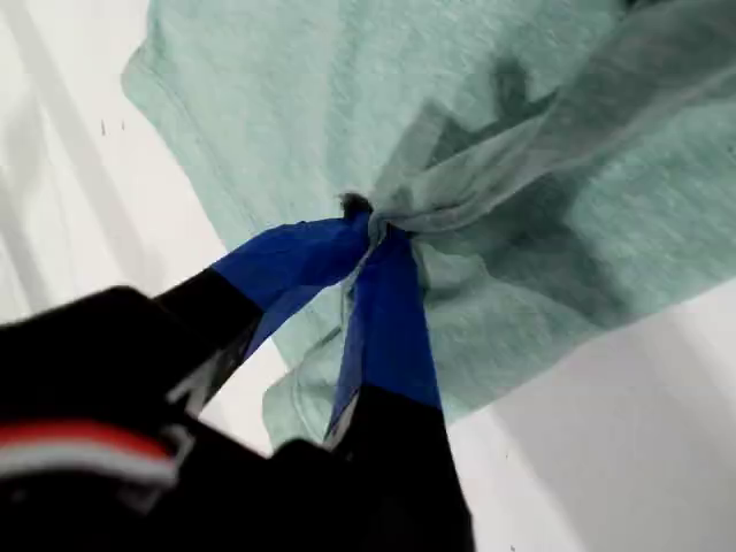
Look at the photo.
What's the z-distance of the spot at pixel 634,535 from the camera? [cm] 16.8
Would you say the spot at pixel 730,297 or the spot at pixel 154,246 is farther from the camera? spot at pixel 154,246
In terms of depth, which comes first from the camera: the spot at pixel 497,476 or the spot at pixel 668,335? spot at pixel 668,335
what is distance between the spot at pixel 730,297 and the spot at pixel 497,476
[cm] 9.8
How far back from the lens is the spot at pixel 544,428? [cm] 18.1
